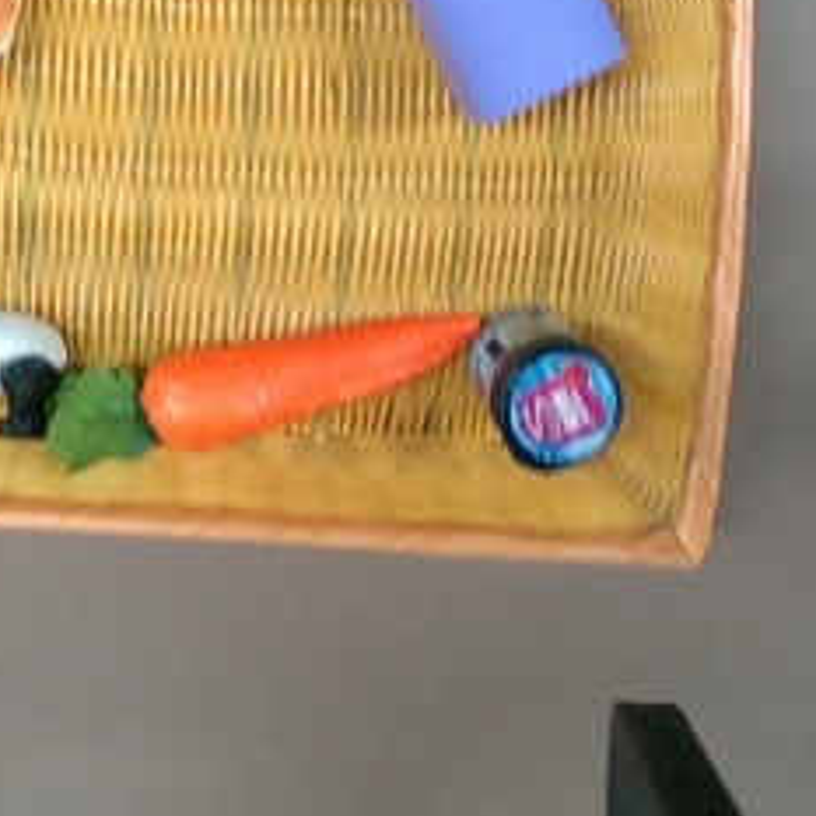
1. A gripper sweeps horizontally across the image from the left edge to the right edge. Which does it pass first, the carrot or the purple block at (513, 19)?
the carrot
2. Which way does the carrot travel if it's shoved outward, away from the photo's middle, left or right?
left
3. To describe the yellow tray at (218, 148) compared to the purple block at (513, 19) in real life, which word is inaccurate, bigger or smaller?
smaller
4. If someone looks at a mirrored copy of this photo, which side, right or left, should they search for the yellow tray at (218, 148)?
right
